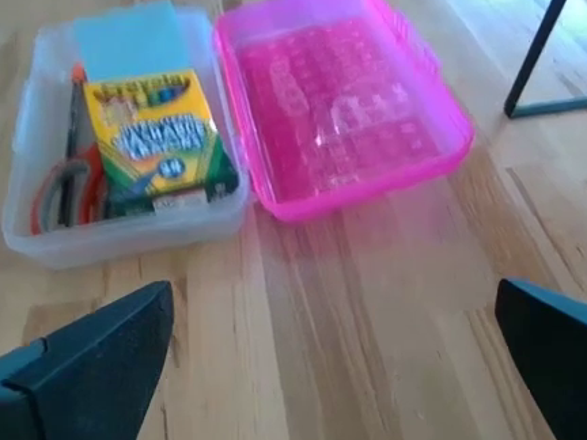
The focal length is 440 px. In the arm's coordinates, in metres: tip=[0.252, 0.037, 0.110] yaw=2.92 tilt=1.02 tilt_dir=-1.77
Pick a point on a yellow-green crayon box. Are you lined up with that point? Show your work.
Yellow-green crayon box: pixel (169, 167)
Where the gripper would land if lowered straight down: (327, 426)
Offset right in the picture ≈ -0.087 m
Offset up in the picture ≈ 0.126 m
Picture right, in the arm's axes = (cos(yaw), sin(yaw)) = (cos(2.92), sin(2.92)) = (-0.976, 0.220)
Picture up, in the arm's axes = (-sin(yaw), cos(yaw)) = (-0.220, -0.976)
Move = offset right · picture right + offset up · picture up = -0.087 · (-0.976, 0.220) + 0.126 · (-0.220, -0.976) = (0.057, -0.142) m
Target = tip + move = (0.252, 0.037) + (0.057, -0.142) = (0.309, -0.105) m
Distance to move = √(0.057² + (-0.142)²) = 0.153 m
Lined up (within 0.02 m)? 0.153 ≥ 0.02, so no
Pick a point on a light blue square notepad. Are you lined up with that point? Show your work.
Light blue square notepad: pixel (129, 38)
Where the gripper would land if lowered straight down: (327, 426)
Offset right in the picture ≈ -0.132 m
Offset up in the picture ≈ 0.241 m
Picture right, in the arm's axes = (cos(yaw), sin(yaw)) = (cos(2.92), sin(2.92)) = (-0.976, 0.220)
Picture up, in the arm's axes = (-sin(yaw), cos(yaw)) = (-0.220, -0.976)
Move = offset right · picture right + offset up · picture up = -0.132 · (-0.976, 0.220) + 0.241 · (-0.220, -0.976) = (0.076, -0.264) m
Target = tip + move = (0.252, 0.037) + (0.076, -0.264) = (0.328, -0.227) m
Distance to move = √(0.076² + (-0.264)²) = 0.275 m
Lined up (within 0.02 m)? 0.275 ≥ 0.02, so no
